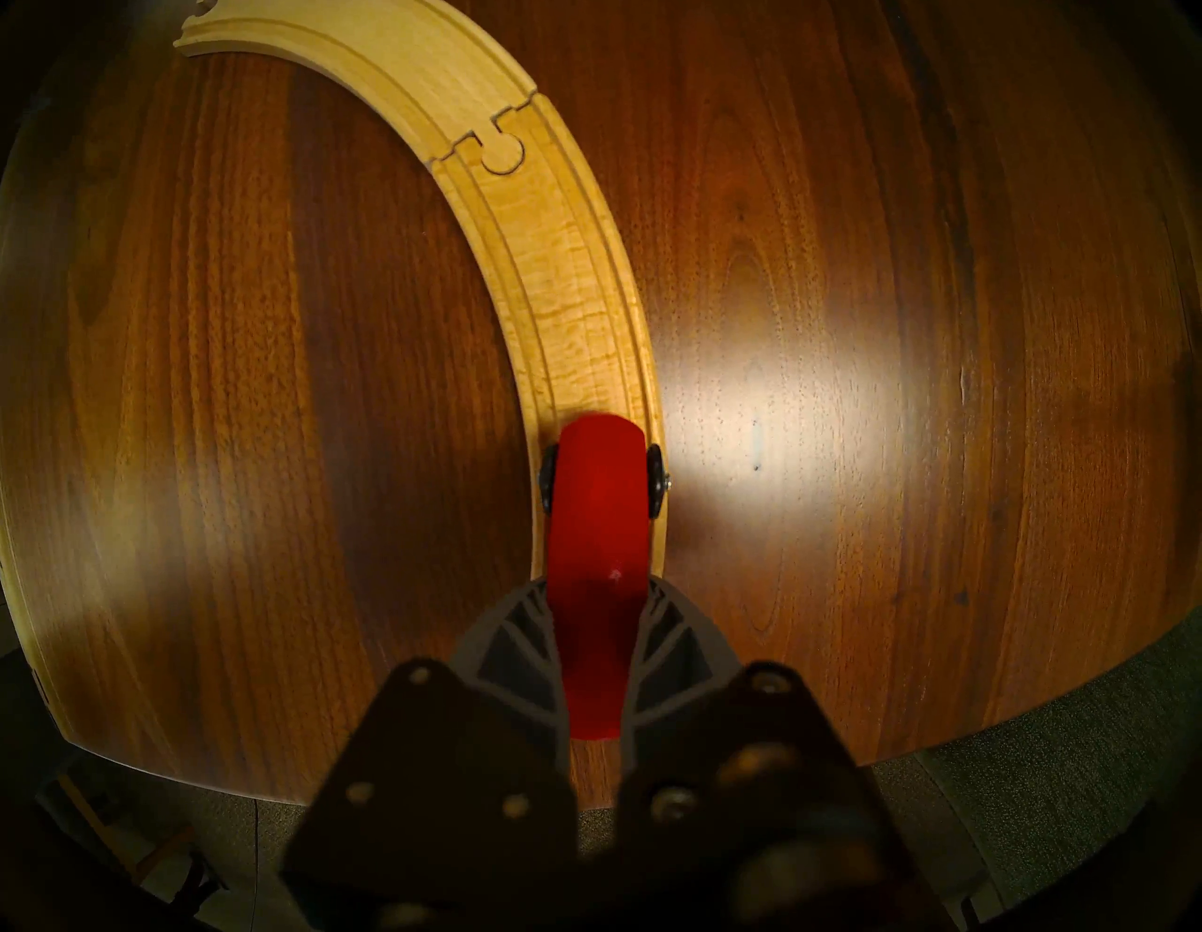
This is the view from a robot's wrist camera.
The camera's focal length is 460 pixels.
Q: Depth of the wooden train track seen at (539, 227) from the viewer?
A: Approx. 123 millimeters.
